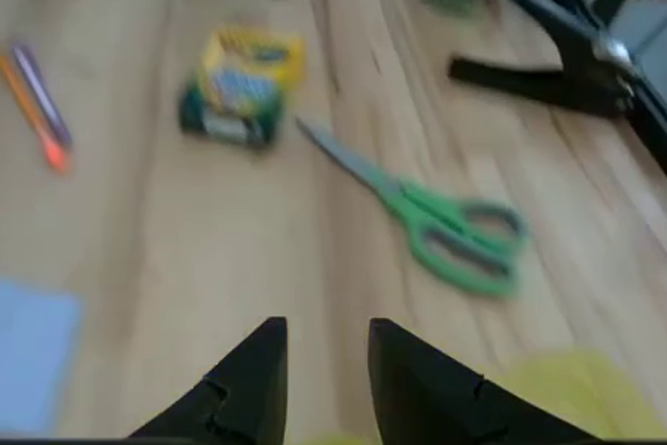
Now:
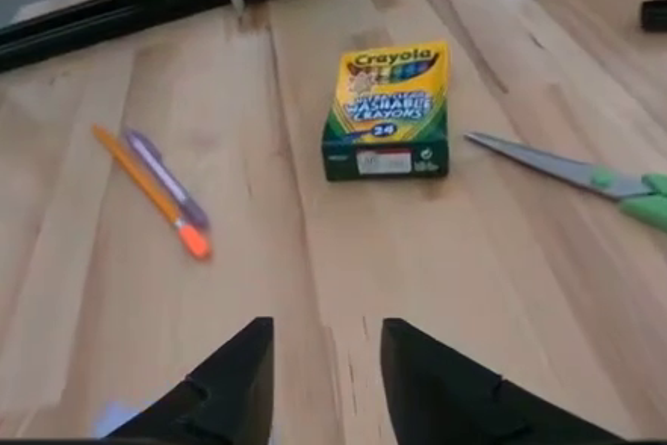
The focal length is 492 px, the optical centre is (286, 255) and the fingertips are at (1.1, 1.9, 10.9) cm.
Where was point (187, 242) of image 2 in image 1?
[49, 155]
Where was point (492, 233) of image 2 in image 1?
[289, 200]
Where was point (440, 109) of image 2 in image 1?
[279, 97]
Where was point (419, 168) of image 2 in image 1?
[251, 140]
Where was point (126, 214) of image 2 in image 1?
out of view
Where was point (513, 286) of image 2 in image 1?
[290, 239]
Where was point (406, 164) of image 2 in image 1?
[241, 133]
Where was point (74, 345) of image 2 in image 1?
out of view
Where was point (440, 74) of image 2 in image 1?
[287, 69]
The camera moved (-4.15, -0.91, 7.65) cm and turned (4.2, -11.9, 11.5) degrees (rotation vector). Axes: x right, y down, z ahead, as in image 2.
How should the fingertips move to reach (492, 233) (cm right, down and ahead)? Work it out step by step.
In image 1: (289, 200)
Lens distortion: small
With the camera's turn undone = (289, 200) rotated by (-4.2, 11.9, -11.5) degrees = (384, 226)
Parallax in x = 384 - 492 = -108 px
Pixels from centre = 384 - 286 = 98 px
Depth = (focal length · move right - pixels from centre · move ahead) / parallax = (492 · (-4.15) - 98 · 7.65) / (-108) = (-2041.8 - 749.7) / (-108) = -2791.5 / (-108) = 25.8 cm
Right of the camera = (x - centre x) · depth / focal length = (492 - 286) · 25.8 / 492 = 10.8 cm
Down from the camera = (y - centre y) · depth / focal length = (233 - 255) · 25.8 / 492 = -1.2 cm
From the fingertips = (right, down, depth) - fingertips = (10.8, -1.2, 25.8) - (1.1, 1.9, 10.9) = (9.7, -3.1, 14.9) cm
Is that point where the fingertips would close? no
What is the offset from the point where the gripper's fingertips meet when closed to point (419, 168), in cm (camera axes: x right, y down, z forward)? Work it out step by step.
In image 1: (251, 140)
Lens distortion: small
With the camera's turn undone = (251, 140) rotated by (-4.2, 11.9, -11.5) degrees = (334, 176)
Parallax in x = 334 - 419 = -85 px
Pixels from centre = 334 - 286 = 48 px
Depth = (focal length · move right - pixels from centre · move ahead) / parallax = (492 · (-4.15) - 48 · 7.65) / (-85) = (-2041.8 - 367.2) / (-85) = -2409 / (-85) = 28.3 cm
Right of the camera = (x - centre x) · depth / focal length = (419 - 286) · 28.3 / 492 = 7.7 cm
Down from the camera = (y - centre y) · depth / focal length = (168 - 255) · 28.3 / 492 = -5.0 cm
From the fingertips = (right, down, depth) - fingertips = (7.7, -5.0, 28.3) - (1.1, 1.9, 10.9) = (6.6, -6.9, 17.4) cm
Is that point where the fingertips would close? no
